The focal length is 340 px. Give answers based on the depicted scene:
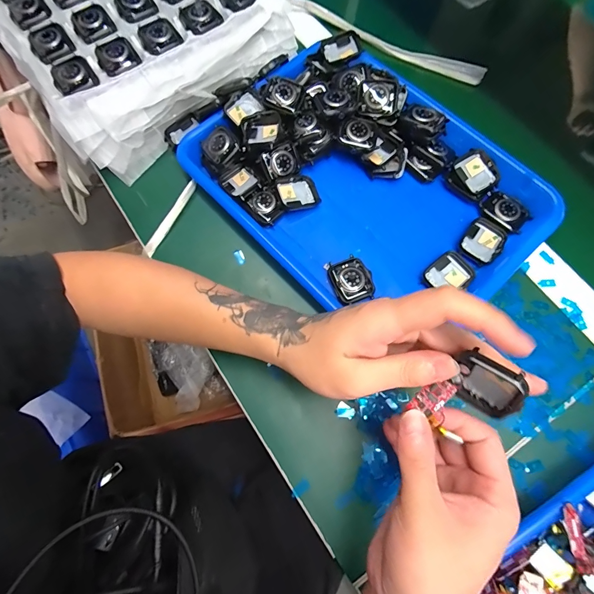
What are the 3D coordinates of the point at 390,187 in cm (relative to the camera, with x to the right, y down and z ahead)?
(10.0, -11.8, 36.1)

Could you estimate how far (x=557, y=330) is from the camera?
0.32m

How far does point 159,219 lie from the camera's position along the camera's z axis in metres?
0.35

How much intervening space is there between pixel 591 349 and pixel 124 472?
0.53 m

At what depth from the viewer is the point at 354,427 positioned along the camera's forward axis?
297 mm

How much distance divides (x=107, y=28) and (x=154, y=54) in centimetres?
6.1

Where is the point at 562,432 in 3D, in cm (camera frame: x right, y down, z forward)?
(23.1, 11.8, 29.2)

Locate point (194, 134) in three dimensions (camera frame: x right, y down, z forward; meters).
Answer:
(-0.110, -0.175, 0.362)

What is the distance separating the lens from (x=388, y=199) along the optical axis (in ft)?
1.18

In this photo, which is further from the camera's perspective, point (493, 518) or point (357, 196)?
point (357, 196)

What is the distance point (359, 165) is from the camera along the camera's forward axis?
0.36 metres

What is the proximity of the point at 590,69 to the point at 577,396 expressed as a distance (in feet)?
2.96

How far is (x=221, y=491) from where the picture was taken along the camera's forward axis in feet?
1.36

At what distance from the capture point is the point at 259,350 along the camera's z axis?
24.8cm

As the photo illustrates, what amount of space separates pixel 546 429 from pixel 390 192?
26.4 cm

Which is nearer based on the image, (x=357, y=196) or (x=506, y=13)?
(x=357, y=196)

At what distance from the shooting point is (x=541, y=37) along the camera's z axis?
2043 millimetres

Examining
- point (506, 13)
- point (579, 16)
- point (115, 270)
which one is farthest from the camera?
point (506, 13)

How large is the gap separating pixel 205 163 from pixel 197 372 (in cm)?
71.4

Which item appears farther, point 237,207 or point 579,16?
point 579,16

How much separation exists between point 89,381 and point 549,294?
1.03 m

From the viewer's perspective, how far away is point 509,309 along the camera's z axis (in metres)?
0.33

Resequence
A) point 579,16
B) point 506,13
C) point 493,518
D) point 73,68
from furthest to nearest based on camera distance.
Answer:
point 506,13, point 579,16, point 73,68, point 493,518
